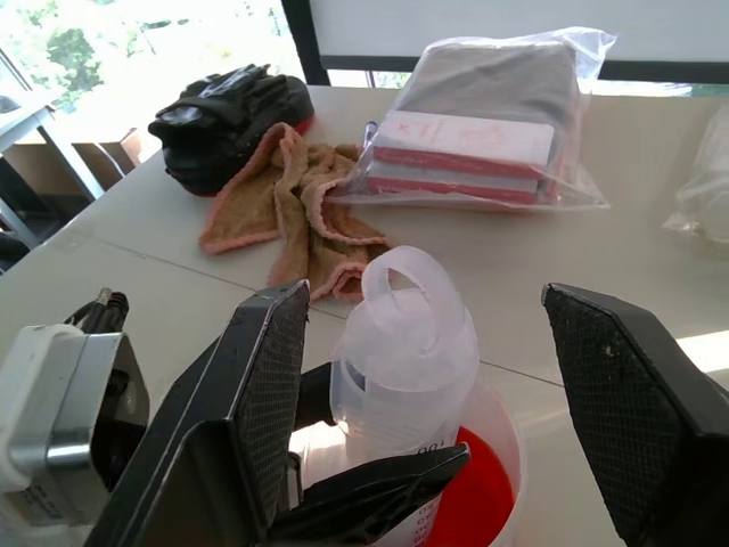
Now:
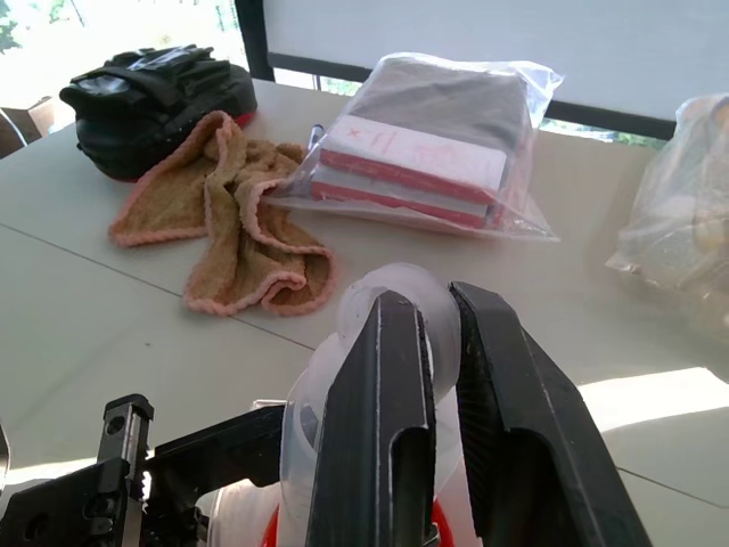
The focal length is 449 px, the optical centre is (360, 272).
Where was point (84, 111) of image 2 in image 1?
[169, 140]
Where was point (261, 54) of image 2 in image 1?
[314, 58]
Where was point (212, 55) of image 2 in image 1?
[269, 71]
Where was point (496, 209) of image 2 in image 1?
[546, 183]
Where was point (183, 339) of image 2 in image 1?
hidden
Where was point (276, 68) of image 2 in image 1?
[329, 70]
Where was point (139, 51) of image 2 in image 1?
[207, 79]
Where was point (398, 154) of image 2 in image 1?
[445, 142]
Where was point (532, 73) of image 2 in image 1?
[581, 38]
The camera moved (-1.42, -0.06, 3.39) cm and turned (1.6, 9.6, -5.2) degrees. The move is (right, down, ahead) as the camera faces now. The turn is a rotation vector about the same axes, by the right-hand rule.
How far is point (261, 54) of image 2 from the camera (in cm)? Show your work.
In image 1: (314, 58)
Lens distortion: small
Corrected for the turn = (314, 58) rotated by (-1.6, -9.6, 5.2) degrees = (257, 61)
Parallax in y = 61 - 54 = 7 px, too small to triangulate
Depth: about 94.0 cm
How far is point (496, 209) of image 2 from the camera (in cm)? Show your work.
In image 1: (546, 183)
Lens distortion: small
Corrected for the turn = (546, 183) rotated by (-1.6, -9.6, 5.2) degrees = (468, 213)
Parallax in x = 468 - 496 = -28 px
Pixels from centre = 468 - 360 = 108 px
Depth = (focal length * move right - pixels from centre * move ahead) / parallax = (449 * (-1.42) - 108 * 3.39) / (-28) = (-637.58 - 366.12) / (-28) = -1003.7 / (-28) = 35.8 cm
